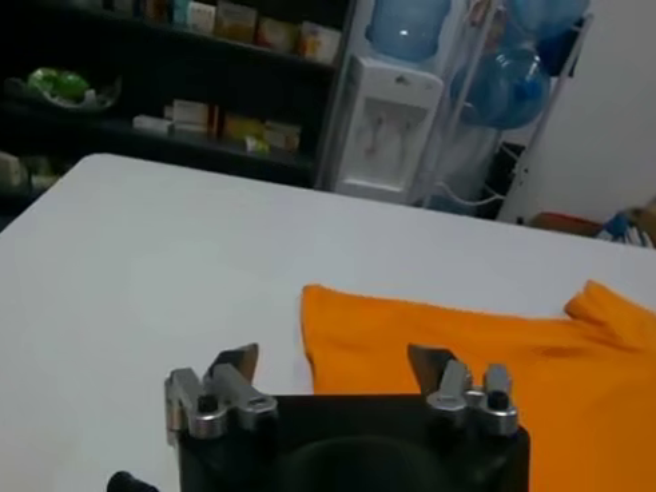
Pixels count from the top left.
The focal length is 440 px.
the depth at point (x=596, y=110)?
It's 78.9 inches away.

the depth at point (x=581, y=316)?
It's 19.8 inches away.

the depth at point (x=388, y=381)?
It's 13.8 inches away.

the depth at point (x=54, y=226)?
It's 17.2 inches away.

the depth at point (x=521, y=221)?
It's 79.7 inches away.

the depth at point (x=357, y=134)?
It's 62.8 inches away.

